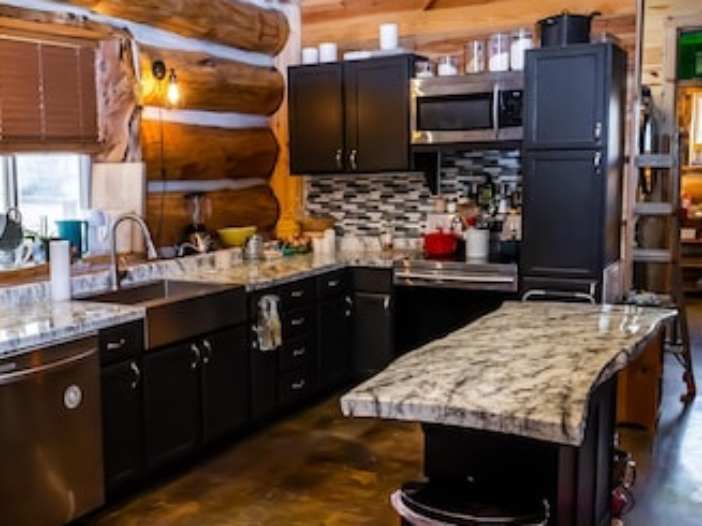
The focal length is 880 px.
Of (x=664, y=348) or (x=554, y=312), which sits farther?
(x=664, y=348)

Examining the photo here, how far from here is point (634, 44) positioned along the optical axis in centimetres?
561

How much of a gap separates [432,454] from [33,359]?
155cm

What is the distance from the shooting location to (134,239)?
4.88 m

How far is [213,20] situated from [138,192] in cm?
124

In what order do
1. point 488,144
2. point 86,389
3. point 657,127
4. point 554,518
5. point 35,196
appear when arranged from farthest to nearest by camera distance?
point 657,127
point 488,144
point 35,196
point 86,389
point 554,518

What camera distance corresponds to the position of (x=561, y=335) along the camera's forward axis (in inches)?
126

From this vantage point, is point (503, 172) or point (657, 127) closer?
point (503, 172)

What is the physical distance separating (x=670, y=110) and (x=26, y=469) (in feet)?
19.0

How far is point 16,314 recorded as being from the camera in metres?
3.68

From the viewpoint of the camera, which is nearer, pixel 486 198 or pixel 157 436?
pixel 157 436

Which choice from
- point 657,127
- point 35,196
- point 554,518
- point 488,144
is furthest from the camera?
point 657,127

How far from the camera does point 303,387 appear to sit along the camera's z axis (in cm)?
534

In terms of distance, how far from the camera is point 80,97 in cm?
440

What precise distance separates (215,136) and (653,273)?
3.07 metres

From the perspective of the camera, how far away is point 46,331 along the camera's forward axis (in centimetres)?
327

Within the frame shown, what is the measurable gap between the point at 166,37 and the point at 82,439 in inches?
103

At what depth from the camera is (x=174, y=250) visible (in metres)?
5.13

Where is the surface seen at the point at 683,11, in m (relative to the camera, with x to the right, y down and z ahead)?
(2.55, -1.95, 7.41)

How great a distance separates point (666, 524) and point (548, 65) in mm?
2573

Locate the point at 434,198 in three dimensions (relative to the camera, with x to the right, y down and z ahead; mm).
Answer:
(547, -431, 6114)

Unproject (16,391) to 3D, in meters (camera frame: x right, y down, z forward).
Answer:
(-1.24, 0.48, 3.13)

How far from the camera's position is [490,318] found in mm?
3597
